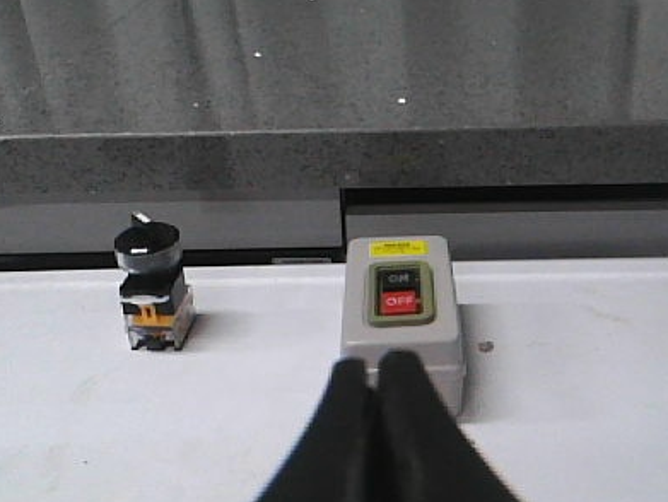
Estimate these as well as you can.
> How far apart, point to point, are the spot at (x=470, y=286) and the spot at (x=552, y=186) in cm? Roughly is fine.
Roughly 8 cm.
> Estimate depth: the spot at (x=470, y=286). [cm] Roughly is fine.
Roughly 53 cm.
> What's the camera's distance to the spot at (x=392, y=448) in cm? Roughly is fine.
Roughly 9 cm from the viewpoint.
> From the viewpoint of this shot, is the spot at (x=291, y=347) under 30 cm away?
no
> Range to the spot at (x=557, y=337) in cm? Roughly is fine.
47 cm from the camera.
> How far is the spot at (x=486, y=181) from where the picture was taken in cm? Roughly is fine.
51 cm.
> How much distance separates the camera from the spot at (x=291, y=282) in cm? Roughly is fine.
About 54 cm.
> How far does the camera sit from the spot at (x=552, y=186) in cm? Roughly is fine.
Its depth is about 54 cm.
